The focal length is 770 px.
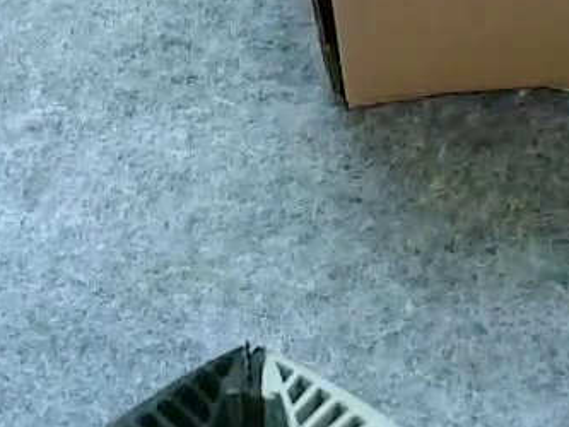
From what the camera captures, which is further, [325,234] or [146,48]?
[146,48]

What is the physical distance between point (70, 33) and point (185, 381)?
0.111m

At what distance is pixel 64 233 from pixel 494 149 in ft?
0.314

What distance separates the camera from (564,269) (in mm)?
151

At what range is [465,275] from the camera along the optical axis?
0.154 m

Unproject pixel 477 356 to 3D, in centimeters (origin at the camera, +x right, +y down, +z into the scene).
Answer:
(3.7, 2.8, 14.7)

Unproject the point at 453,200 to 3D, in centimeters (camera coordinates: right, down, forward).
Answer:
(3.5, -0.3, 16.1)

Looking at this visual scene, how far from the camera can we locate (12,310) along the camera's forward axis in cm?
16.7

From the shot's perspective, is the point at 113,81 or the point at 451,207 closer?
the point at 451,207

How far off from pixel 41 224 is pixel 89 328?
2.8 cm

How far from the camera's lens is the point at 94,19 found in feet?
0.637

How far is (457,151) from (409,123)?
12 mm

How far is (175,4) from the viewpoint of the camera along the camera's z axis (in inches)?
7.56

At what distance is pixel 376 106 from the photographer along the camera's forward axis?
0.565ft

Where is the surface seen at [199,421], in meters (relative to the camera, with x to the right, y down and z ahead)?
(-0.012, 0.030, 0.110)

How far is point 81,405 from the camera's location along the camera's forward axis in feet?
0.514

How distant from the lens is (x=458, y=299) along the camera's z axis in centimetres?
15.2

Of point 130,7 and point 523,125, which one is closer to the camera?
point 523,125

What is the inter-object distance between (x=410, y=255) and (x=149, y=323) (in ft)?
0.185

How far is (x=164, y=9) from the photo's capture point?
0.629ft

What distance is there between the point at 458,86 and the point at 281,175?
42mm
